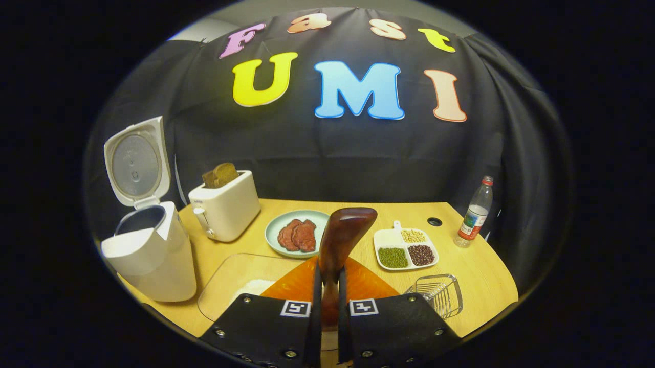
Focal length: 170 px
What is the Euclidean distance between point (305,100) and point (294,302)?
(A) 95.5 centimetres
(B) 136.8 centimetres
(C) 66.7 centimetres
(C)
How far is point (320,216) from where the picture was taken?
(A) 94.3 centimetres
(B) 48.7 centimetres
(B)
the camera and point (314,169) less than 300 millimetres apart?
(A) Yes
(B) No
(B)
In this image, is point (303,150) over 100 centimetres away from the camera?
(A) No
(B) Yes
(A)
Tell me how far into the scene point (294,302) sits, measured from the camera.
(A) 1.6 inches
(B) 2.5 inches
(B)
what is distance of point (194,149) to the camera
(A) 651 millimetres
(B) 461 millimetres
(A)
